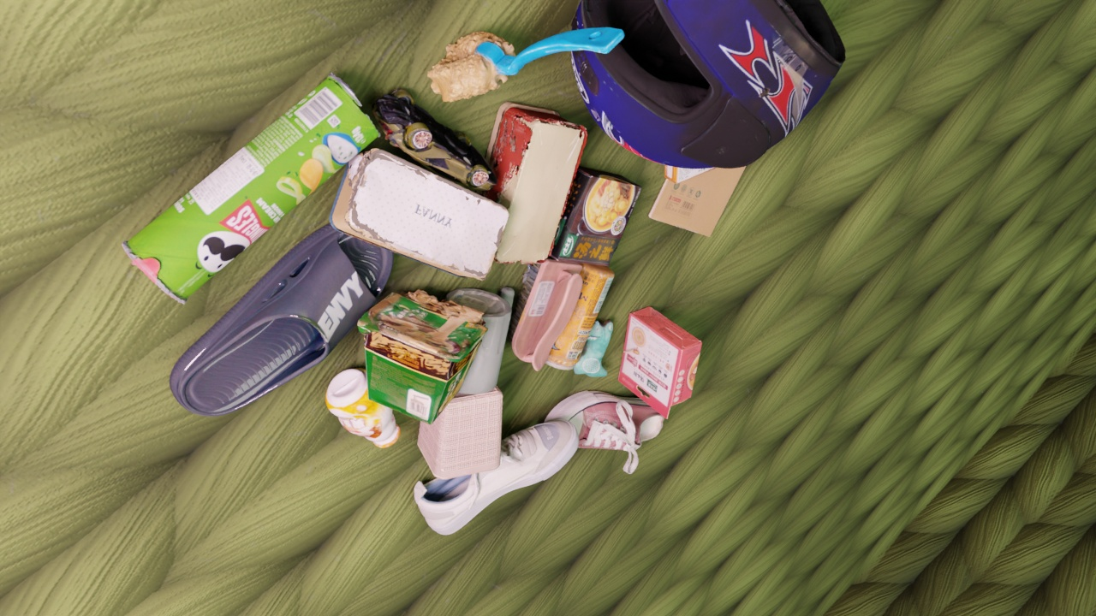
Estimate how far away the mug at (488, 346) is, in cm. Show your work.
Edge pixels: (474, 288), (477, 394)
True size ≈ 13.0 cm
Size in the image = sqrt((477 - 474)^2 + (394 - 288)^2) = 106 px
Focal length ≈ 790 px
Depth = focal length * true size / size in the image = 790 * 13.0 / 106 = 96.9 cm
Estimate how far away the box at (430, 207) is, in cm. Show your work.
Edge pixels: (339, 185), (499, 245)
True size ≈ 17.2 cm
Size in the image = sqrt((499 - 339)^2 + (245 - 185)^2) = 171 px
Depth = focal length * true size / size in the image = 790 * 17.2 / 171 = 79.5 cm
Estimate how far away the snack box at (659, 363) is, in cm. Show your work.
Edge pixels: (624, 338), (693, 386)
True size ≈ 12.5 cm
Size in the image = sqrt((693 - 624)^2 + (386 - 338)^2) = 84 px
Depth = focal length * true size / size in the image = 790 * 12.5 / 84 = 117.6 cm
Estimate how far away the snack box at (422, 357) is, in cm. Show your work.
Edge pixels: (434, 296), (388, 407)
True size ≈ 13.1 cm
Size in the image = sqrt((434 - 388)^2 + (407 - 296)^2) = 120 px
Depth = focal length * true size / size in the image = 790 * 13.1 / 120 = 86.2 cm
